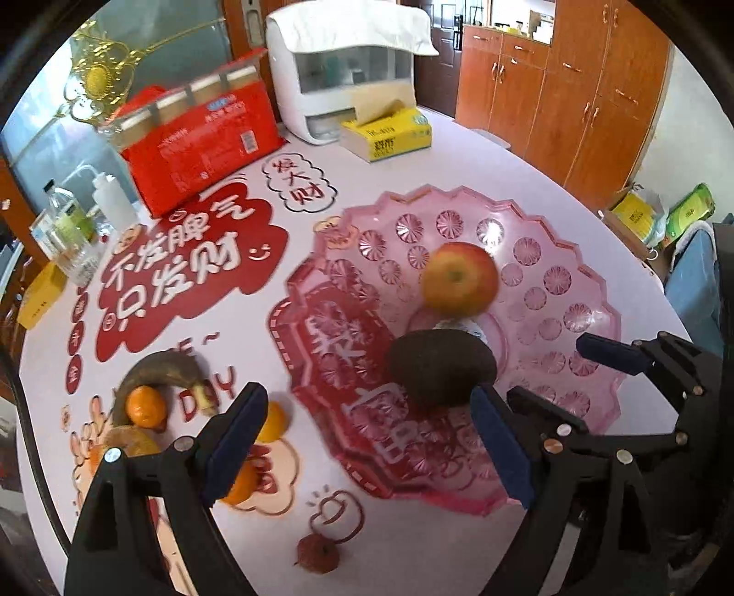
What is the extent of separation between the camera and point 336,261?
23.2cm

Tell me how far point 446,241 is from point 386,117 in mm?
296

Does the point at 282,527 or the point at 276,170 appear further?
the point at 276,170

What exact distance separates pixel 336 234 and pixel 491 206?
0.523 feet

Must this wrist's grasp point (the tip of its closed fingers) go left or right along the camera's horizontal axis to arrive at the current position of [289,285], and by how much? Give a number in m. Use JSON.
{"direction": "left", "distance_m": 0.054}

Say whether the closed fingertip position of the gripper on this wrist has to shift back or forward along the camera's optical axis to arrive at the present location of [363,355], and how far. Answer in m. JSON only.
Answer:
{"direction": "forward", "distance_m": 0.087}

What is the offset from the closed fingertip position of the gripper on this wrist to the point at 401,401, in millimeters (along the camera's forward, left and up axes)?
(87, -29, -38)

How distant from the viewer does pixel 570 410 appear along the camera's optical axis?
0.161 m

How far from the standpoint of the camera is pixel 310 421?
0.706 feet

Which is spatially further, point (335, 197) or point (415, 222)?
point (335, 197)

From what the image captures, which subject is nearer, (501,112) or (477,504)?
(477,504)

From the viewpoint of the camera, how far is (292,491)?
0.602ft

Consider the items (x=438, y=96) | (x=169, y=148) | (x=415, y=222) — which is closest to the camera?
(x=415, y=222)

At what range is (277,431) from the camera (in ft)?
0.634

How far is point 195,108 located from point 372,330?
17.56 inches

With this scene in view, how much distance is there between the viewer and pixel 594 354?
0.142 metres

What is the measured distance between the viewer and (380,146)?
394 mm

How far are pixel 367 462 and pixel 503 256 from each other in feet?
0.756

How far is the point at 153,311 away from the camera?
28.1 cm

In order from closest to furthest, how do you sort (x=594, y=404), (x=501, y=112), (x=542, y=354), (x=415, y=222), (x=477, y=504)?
(x=477, y=504), (x=594, y=404), (x=542, y=354), (x=415, y=222), (x=501, y=112)

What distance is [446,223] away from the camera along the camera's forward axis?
26.7cm

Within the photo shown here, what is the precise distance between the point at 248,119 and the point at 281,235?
0.882 feet

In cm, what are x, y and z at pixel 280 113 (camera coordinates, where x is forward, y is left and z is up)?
(48.7, 18.7, 43.2)

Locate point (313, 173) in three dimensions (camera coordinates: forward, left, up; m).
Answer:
(0.409, 0.083, 0.220)

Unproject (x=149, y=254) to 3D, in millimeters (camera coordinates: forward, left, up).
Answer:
(339, 336, 88)

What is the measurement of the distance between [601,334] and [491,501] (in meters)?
0.168

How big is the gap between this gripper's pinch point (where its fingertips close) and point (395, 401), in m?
0.094
